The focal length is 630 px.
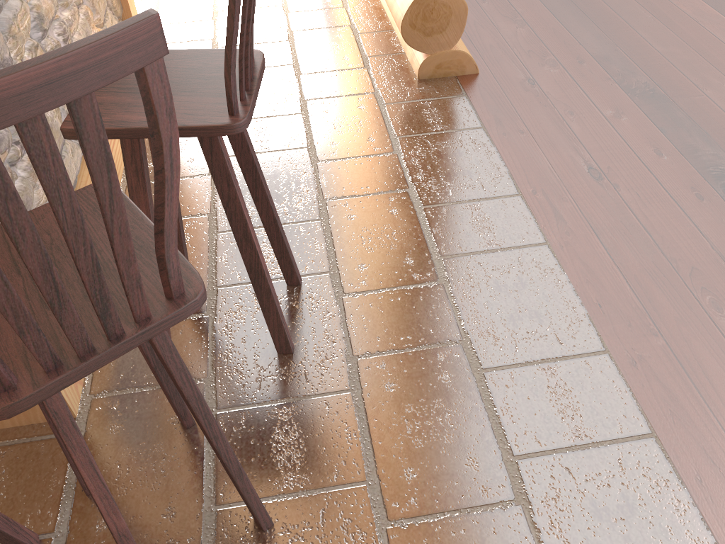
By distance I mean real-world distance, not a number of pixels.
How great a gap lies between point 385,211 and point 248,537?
4.42 feet

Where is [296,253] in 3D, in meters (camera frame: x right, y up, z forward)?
(-0.25, 0.07, 2.35)

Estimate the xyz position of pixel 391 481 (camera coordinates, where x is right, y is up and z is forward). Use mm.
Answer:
(78, -566, 1698)

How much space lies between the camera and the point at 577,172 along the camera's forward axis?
8.72 feet

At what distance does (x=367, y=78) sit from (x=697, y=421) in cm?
227

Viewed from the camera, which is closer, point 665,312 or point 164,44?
point 164,44

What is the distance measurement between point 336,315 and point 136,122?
957 mm

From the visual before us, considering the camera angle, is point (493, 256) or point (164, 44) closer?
point (164, 44)

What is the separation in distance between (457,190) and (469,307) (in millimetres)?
648

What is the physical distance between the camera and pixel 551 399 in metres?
1.87

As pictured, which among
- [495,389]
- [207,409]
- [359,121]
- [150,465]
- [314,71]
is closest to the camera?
[207,409]

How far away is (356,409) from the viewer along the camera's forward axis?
6.11 ft

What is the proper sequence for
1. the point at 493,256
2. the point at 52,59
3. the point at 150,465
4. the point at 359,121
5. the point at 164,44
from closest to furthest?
the point at 52,59 < the point at 164,44 < the point at 150,465 < the point at 493,256 < the point at 359,121

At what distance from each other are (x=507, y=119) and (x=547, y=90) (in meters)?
0.36

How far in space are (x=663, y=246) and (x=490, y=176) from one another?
73cm

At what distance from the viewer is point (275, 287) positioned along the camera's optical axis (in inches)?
87.8

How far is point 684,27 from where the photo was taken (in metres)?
3.61

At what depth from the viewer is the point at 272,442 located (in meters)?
1.79

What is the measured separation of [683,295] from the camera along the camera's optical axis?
2144mm

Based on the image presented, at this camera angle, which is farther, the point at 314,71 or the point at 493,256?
the point at 314,71

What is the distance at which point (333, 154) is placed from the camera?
9.21 feet

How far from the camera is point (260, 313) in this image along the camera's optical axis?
7.03 feet

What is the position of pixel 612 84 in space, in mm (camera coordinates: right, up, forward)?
(1260, 946, 3171)
